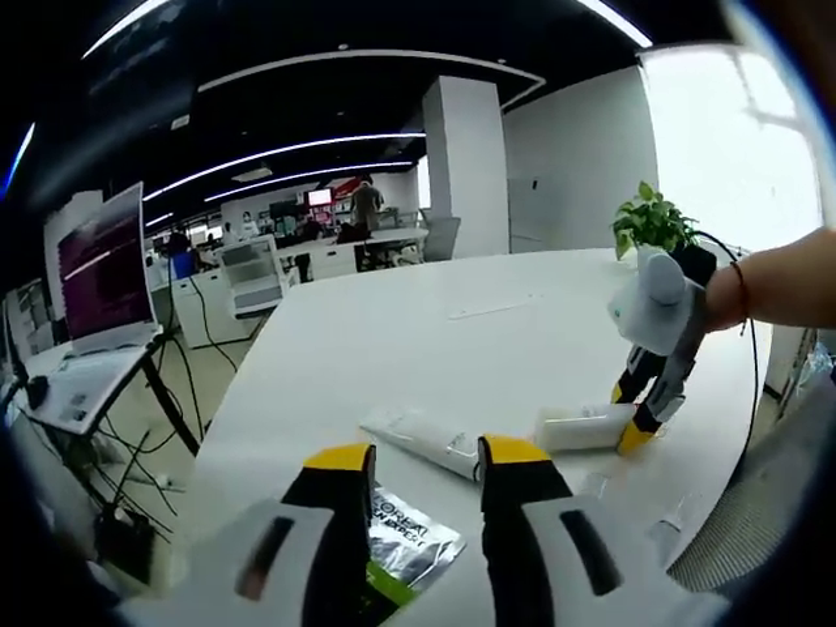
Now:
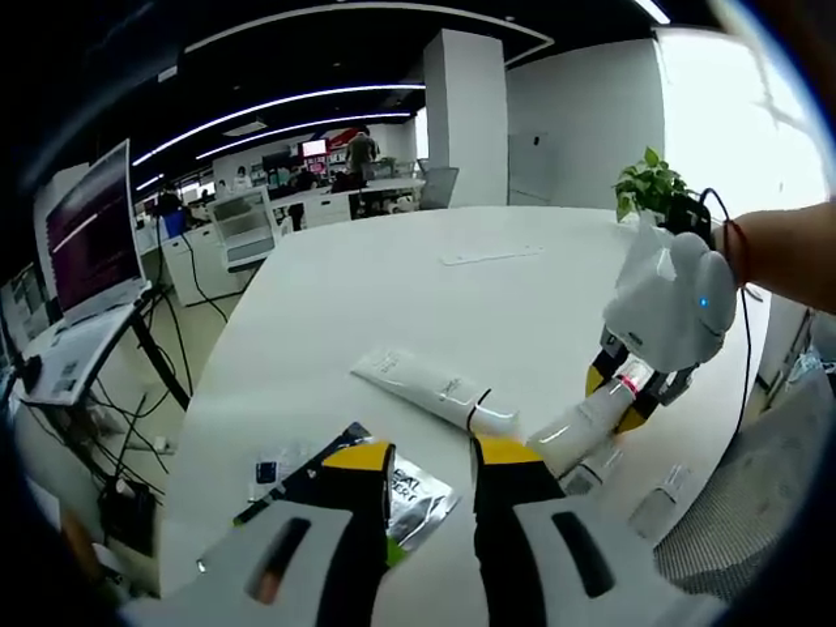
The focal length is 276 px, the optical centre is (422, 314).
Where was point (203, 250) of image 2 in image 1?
[211, 294]
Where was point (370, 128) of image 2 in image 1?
[373, 177]
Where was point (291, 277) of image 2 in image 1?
[300, 330]
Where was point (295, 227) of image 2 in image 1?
[302, 278]
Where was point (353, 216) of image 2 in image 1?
[358, 267]
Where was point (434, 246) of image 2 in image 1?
[438, 299]
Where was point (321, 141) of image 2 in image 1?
[327, 190]
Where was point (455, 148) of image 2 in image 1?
[456, 196]
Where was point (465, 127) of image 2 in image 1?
[465, 175]
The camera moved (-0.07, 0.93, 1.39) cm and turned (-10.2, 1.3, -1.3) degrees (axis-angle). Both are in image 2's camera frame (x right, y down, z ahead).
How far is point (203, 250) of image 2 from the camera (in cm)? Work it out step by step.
In image 1: (211, 294)
Lens distortion: too large to triangulate
Depth ≈ 191.8 cm
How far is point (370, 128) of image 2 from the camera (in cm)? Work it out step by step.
In image 1: (373, 177)
Lens distortion: too large to triangulate
Depth ≈ 466.8 cm
